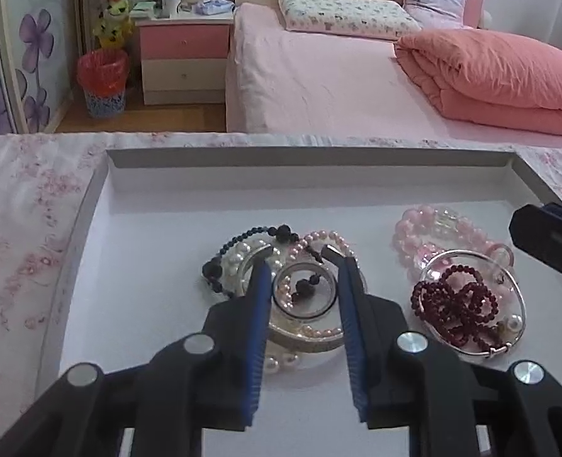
Question: What's the depth to the spot at column 68, row 362?
Answer: about 0.145 metres

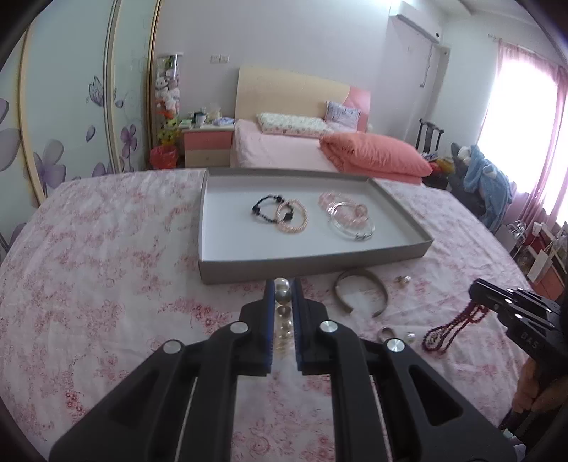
Question: What's the depth to the spot at column 295, row 314?
Answer: about 0.088 metres

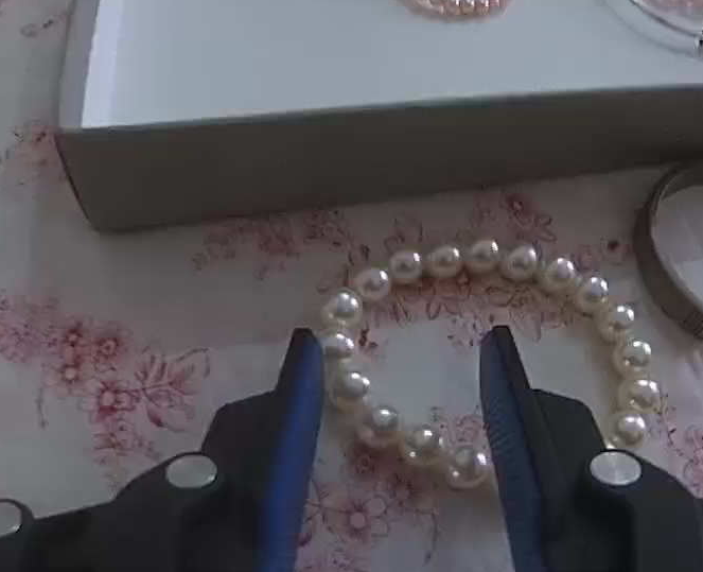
Question: What's the depth to the spot at column 372, row 190?
Answer: about 0.155 metres

